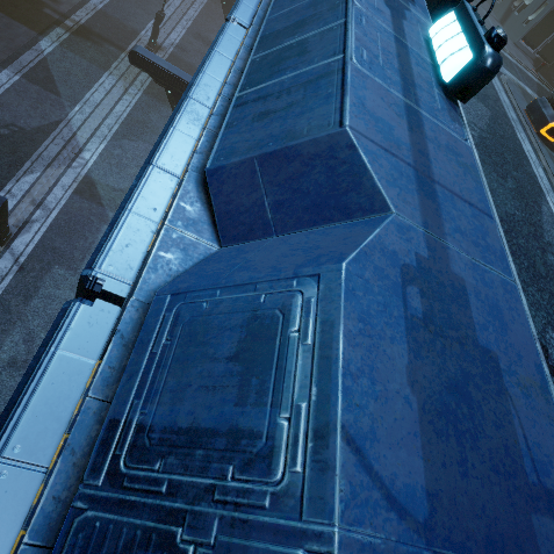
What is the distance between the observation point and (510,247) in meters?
7.50

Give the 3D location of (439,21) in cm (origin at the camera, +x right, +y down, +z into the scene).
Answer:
(161, -255, 370)

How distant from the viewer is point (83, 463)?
4.65 ft

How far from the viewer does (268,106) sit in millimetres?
2558

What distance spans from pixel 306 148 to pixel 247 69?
1.58 metres

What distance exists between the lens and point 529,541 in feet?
4.18

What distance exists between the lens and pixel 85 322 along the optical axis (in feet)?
9.59

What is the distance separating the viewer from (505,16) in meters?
23.5

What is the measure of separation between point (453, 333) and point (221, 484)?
1096mm

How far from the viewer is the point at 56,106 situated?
1815cm

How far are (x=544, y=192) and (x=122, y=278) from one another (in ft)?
37.9

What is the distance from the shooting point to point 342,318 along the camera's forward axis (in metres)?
1.31

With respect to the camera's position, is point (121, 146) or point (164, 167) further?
point (121, 146)

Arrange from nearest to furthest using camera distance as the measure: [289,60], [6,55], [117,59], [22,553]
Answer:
1. [22,553]
2. [289,60]
3. [6,55]
4. [117,59]

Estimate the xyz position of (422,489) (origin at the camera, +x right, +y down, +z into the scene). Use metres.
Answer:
(0.43, 0.63, 1.15)

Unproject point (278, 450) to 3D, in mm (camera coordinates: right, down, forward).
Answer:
(1, 512, 1124)

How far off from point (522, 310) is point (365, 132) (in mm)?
1265

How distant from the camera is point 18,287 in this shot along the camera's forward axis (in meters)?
13.5

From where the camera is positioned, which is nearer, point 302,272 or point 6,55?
point 302,272

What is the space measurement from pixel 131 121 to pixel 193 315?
22.2m

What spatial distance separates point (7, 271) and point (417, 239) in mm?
16037

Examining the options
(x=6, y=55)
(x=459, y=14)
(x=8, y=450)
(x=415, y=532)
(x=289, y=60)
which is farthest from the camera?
(x=6, y=55)

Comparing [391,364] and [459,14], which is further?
[459,14]
